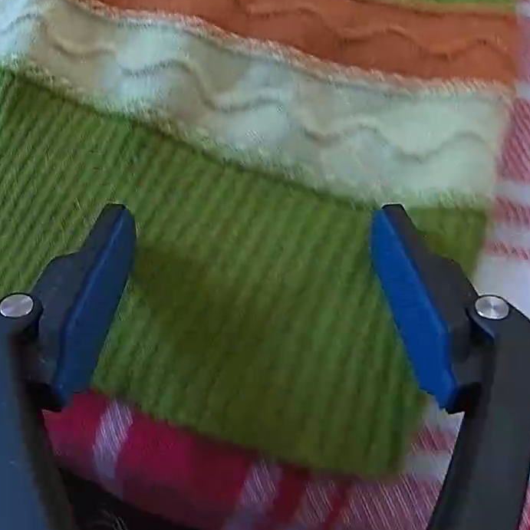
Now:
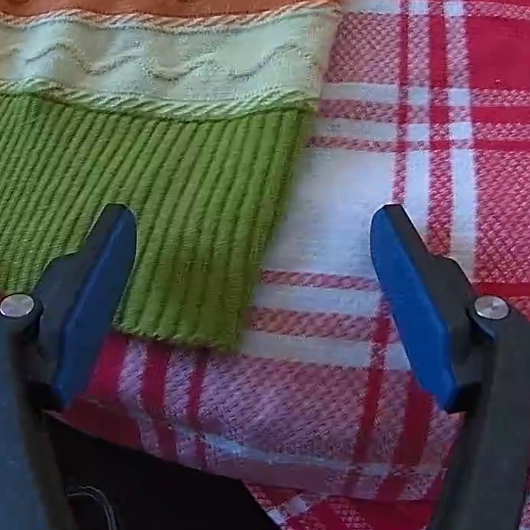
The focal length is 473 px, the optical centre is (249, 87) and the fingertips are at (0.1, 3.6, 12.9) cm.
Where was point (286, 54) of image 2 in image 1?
[469, 146]
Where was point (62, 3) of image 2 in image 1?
[176, 4]
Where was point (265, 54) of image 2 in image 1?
[442, 137]
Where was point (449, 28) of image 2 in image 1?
out of view
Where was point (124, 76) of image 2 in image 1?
[263, 124]
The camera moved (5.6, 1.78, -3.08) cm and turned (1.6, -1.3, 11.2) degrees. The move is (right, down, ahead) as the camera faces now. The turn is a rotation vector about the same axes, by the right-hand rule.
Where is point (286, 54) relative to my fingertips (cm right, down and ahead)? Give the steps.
Same point in image 1: (469, 146)
Lens distortion: large, but it mostly cancels out here
Without the rotation = (469, 146) rotated by (-1.6, 1.3, -11.2) degrees = (491, 115)
Shift in x = 491 - 286 = 205 px
Pixels from centre = 491 - 249 = 242 px
Depth = (focal length * move right - pixels from centre * move ahead) / shift = (473 * 5.6 - 242 * (-3.08)) / 205 = (2648.8 - (-745.36)) / 205 = 3394.16 / 205 = 16.6 cm
Right of the camera = (x - centre x) * depth / focal length = (286 - 249) * 16.6 / 473 = 1.3 cm
Down from the camera = (y - centre y) * depth / focal length = (54 - 87) * 16.6 / 473 = -1.2 cm
From the fingertips = (right, down, depth) - fingertips = (1.3, -1.2, 16.6) - (0.1, 3.6, 12.9) = (1.2, -4.8, 3.7) cm
If I closed now, would that point be between the fingertips? no
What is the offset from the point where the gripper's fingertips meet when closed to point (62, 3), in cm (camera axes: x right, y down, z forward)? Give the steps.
Same point in image 1: (176, 4)
Lens distortion: too large to triangulate
Estimated depth ≈ 19.4 cm
Right of the camera ≈ -8.2 cm
Down from the camera ≈ -3.7 cm
From the fingertips = (right, down, depth) - fingertips = (-8.2, -3.7, 19.4) - (0.1, 3.6, 12.9) = (-8.3, -7.3, 6.5) cm
If I closed now, would that point be between the fingertips? no
